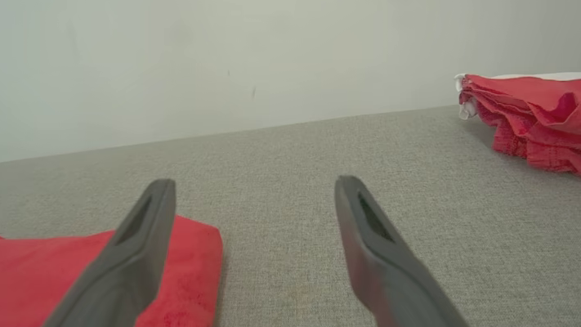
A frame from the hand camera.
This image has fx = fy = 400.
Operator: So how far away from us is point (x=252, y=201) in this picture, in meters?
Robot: That's 0.325 m.
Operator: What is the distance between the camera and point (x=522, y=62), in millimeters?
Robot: Looks like 595 mm.
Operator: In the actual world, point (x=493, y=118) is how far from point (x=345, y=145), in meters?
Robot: About 0.130 m apart.
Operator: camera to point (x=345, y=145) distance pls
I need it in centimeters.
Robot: It's about 39.8 cm away.
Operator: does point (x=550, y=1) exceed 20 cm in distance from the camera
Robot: yes
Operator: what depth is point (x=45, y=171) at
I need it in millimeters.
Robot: 446 mm or so.
